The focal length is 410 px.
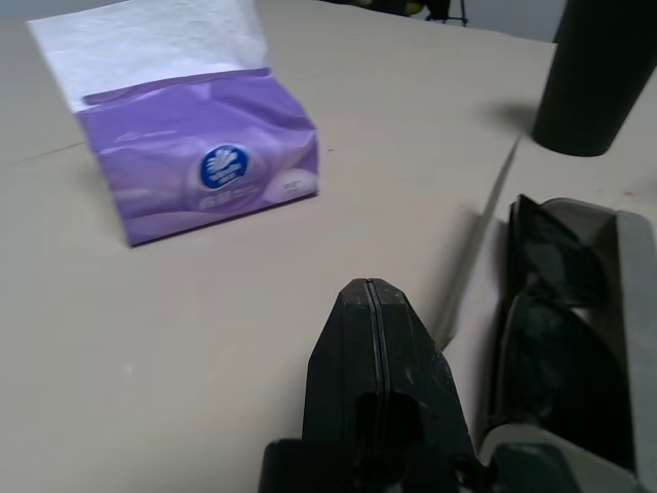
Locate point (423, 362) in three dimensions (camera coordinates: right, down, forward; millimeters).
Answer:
(19, 23, 82)

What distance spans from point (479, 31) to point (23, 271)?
2.374 ft

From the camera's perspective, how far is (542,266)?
179 mm

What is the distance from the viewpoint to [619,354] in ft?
0.468

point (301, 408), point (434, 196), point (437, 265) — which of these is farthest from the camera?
point (434, 196)

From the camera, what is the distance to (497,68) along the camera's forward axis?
0.498 m

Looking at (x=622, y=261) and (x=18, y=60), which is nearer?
(x=622, y=261)

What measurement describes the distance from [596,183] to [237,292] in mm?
256

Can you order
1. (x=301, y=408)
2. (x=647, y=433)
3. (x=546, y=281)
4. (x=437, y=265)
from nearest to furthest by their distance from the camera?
(x=647, y=433), (x=301, y=408), (x=546, y=281), (x=437, y=265)

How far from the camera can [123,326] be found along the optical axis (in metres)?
0.179

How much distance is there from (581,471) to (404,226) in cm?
15.4

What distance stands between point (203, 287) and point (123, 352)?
0.046 meters

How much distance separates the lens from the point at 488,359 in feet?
0.540

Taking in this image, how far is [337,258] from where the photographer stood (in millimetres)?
217

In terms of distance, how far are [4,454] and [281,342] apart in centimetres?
10.2

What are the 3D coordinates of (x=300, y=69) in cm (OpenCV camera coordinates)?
(-3.5, -21.6, 48.2)

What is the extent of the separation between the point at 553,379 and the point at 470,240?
0.107 meters

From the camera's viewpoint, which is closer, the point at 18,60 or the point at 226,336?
the point at 226,336

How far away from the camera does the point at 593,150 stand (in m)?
0.308

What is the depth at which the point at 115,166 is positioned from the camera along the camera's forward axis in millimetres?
190

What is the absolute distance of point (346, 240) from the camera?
0.229m

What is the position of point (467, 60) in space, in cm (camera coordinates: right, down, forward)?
(18.1, -24.8, 52.5)

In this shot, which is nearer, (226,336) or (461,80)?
(226,336)
